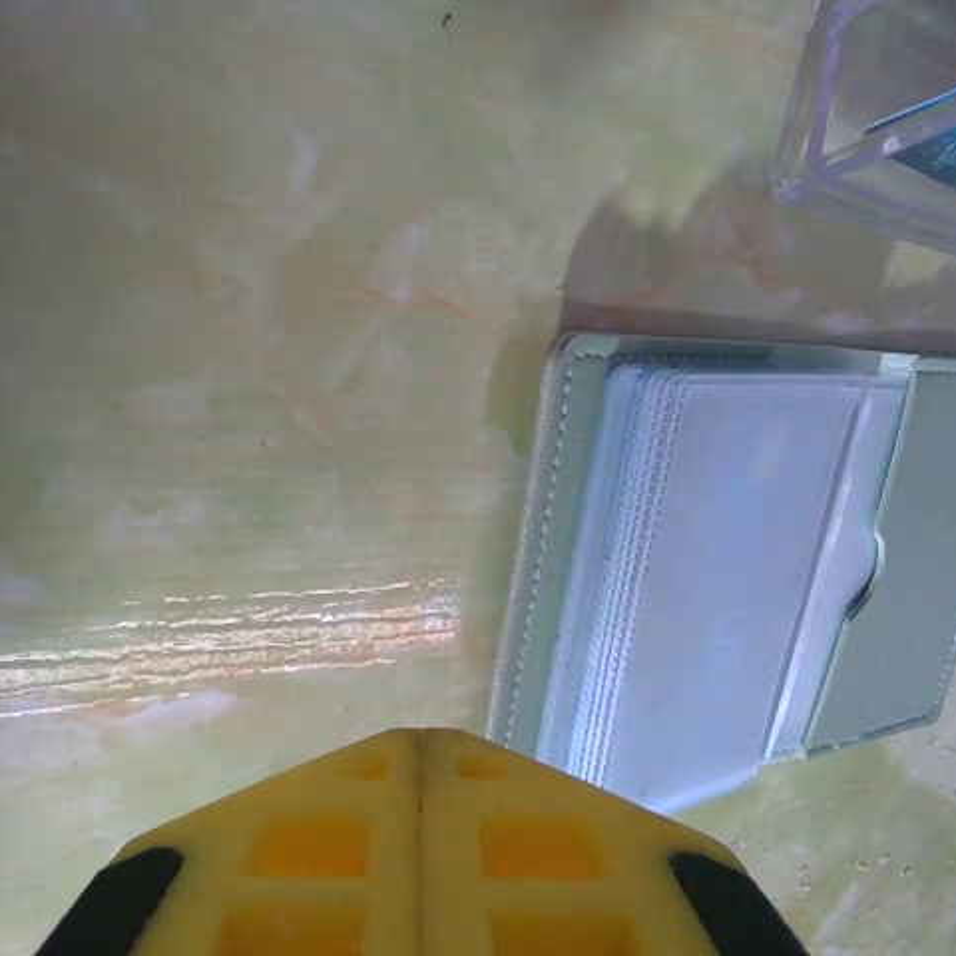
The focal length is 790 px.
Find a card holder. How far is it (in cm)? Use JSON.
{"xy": [723, 568], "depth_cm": 15.2}
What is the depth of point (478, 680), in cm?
14.8
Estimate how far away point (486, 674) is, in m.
0.148
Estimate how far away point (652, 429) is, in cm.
13.2
